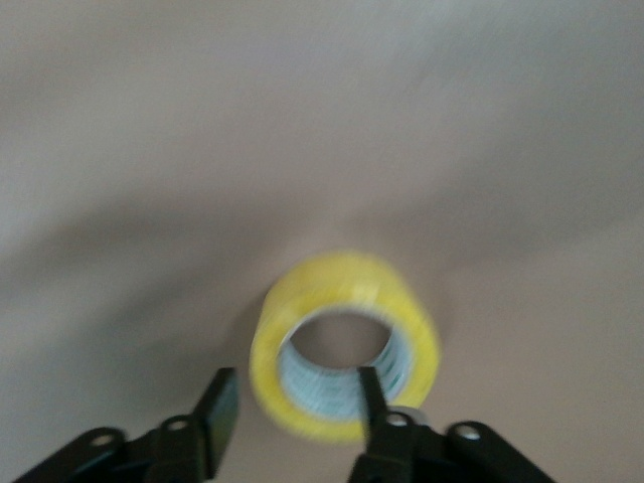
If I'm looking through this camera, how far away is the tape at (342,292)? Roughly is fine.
About 20 centimeters.
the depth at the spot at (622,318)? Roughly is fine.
About 27 centimeters.
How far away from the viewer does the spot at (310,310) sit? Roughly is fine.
About 20 centimeters.
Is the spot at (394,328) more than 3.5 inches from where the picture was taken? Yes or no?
Yes.
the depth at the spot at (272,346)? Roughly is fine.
About 21 centimeters.
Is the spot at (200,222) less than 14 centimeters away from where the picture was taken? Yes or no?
No.
